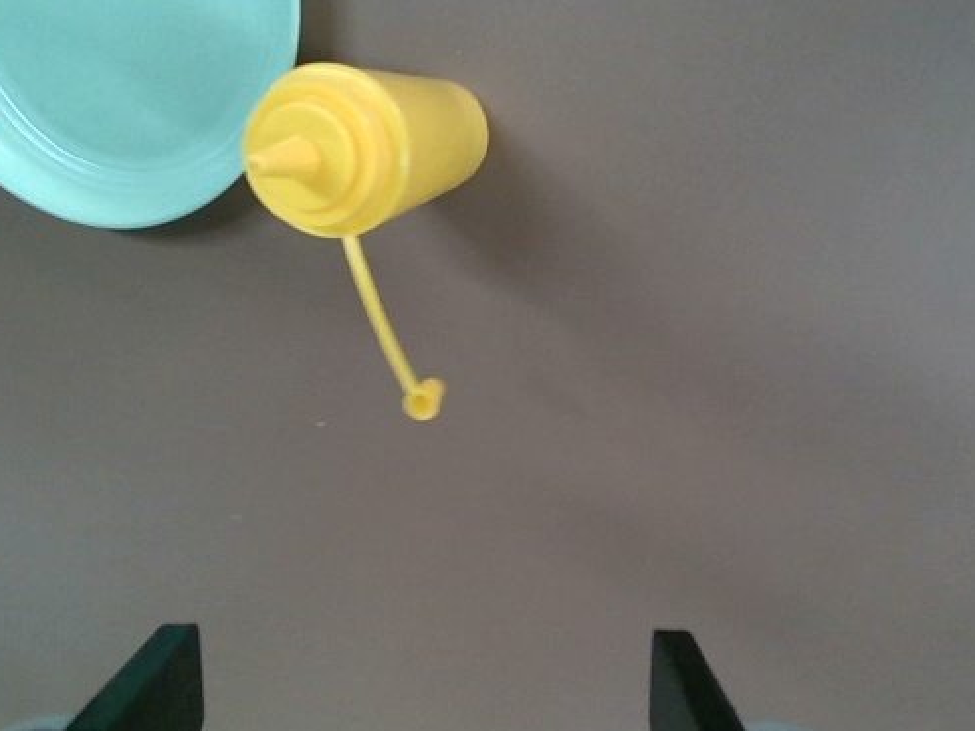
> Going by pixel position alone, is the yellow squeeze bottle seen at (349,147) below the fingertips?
No.
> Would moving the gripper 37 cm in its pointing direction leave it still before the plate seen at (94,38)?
no
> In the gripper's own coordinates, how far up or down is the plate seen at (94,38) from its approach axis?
The up/down move of the end effector in its own frame that lines it up with the plate seen at (94,38) is 18.8 cm up.
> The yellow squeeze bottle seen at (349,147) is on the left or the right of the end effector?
For the yellow squeeze bottle seen at (349,147), it's left.
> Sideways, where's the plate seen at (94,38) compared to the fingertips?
16.6 cm left, roughly.
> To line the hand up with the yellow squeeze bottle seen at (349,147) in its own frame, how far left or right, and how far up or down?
The in-plane displacement from the gripper axis to the yellow squeeze bottle seen at (349,147) amounts to 2.4 cm left and 11.2 cm up.
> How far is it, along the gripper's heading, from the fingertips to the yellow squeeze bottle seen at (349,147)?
4.9 cm.
